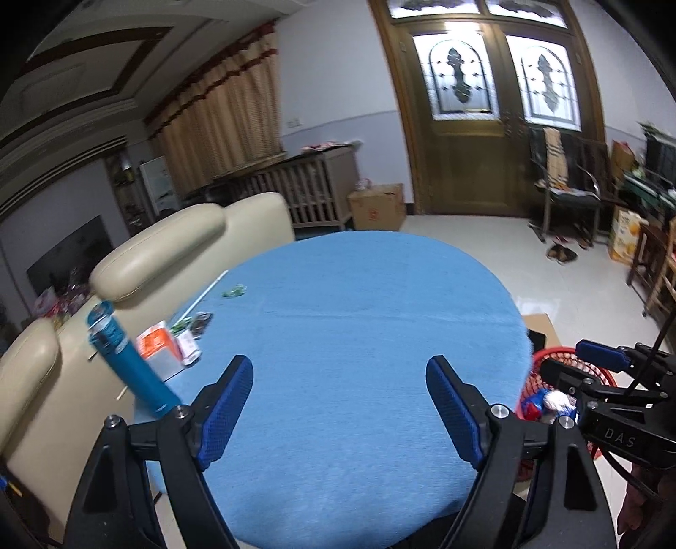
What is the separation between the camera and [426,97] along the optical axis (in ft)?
6.114

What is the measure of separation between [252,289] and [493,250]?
1.797 metres

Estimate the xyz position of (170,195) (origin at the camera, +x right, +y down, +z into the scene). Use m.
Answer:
(-2.736, -1.572, 3.451)

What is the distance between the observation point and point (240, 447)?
302 millimetres

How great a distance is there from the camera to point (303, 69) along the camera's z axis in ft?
6.613

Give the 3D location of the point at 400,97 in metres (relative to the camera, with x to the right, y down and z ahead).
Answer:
(0.608, -1.834, 1.922)

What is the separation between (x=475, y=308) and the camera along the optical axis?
0.433 m

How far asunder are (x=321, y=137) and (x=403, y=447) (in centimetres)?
287.3

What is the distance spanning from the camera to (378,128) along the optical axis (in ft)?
7.208

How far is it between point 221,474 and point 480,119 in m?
2.828

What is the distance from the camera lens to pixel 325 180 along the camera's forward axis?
2076mm

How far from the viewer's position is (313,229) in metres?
2.434

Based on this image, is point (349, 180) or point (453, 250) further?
point (349, 180)

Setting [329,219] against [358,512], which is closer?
[358,512]

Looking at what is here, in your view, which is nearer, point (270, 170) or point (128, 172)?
point (270, 170)

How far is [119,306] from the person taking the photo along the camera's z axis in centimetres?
52.0

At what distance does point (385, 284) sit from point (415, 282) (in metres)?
0.067

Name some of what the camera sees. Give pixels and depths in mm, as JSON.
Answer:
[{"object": "cream sofa", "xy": [161, 249], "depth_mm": 605}, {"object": "blue bottle", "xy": [127, 363], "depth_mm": 277}, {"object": "blue cloth", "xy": [372, 338], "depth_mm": 438}, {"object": "orange-and-white carton", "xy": [159, 344], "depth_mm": 422}, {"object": "green scrap", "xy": [235, 290], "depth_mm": 686}, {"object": "crib", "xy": [309, 190], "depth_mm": 2188}]
